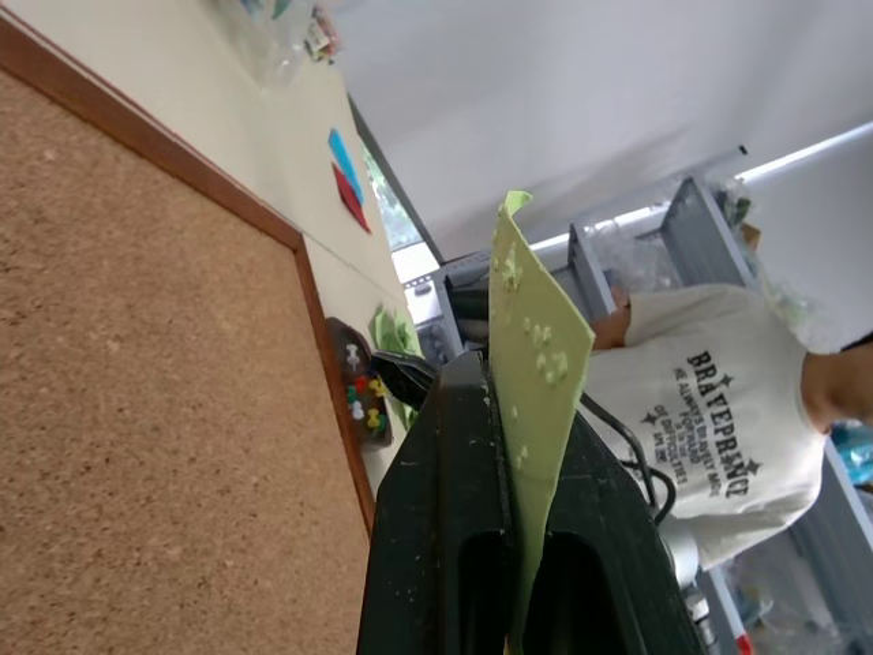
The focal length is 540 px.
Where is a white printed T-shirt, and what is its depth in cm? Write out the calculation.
Position in the image: (701, 381)
Edge pixels: (644, 294), (795, 519)
Size in pixels = sqrt((795 - 644)^2 + (519 - 294)^2) = 271 px
Physical size: about 46.0 cm
Depth = focal length * physical size / size in pixels = 540 * 46.0 / 271 = 91.7 cm
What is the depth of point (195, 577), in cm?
16.3
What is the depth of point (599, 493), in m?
0.06
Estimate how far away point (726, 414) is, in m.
0.88
